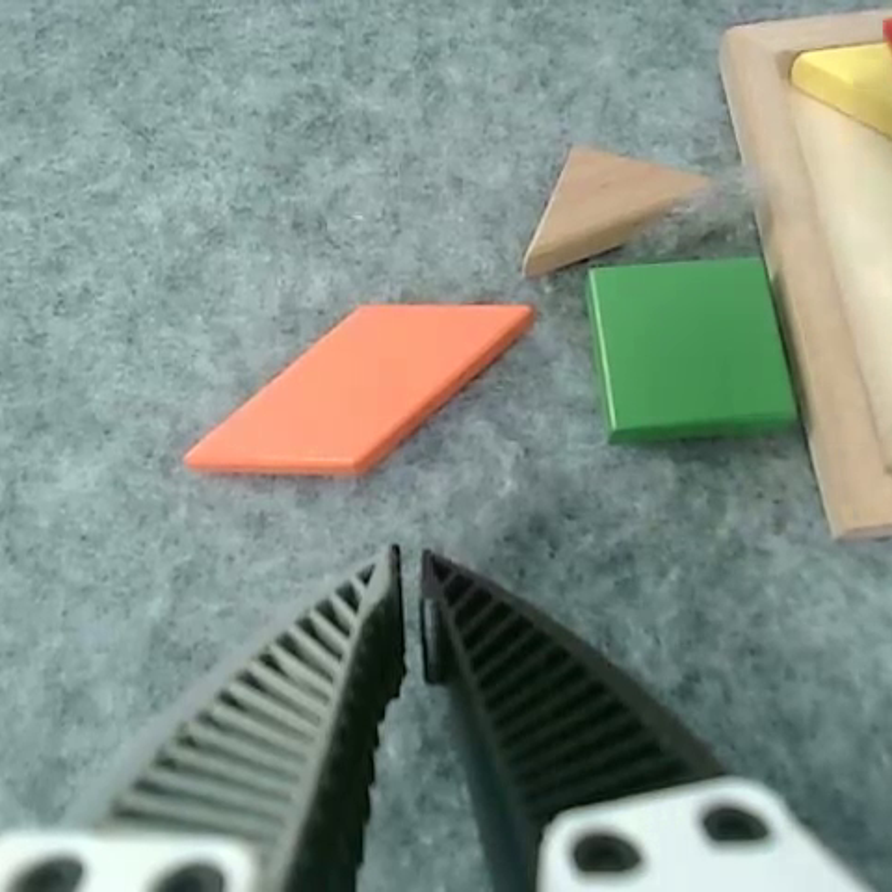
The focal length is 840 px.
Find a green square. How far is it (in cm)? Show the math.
Location: (688, 348)
Opposite edges: (596, 356), (783, 342)
Size in the image = √((783 − 596)² + (356 − 342)²) = 188 px
Real size ≈ 3.4 cm
Distance from the camera = focal length × real size / size in the image = 840 × 3.4 / 188 = 15.2 cm
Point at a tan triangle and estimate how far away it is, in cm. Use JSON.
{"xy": [604, 203], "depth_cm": 17.3}
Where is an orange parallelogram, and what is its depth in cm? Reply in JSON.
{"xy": [367, 387], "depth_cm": 15.8}
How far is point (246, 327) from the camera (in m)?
0.168
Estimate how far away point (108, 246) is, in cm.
17.7
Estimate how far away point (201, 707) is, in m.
0.093
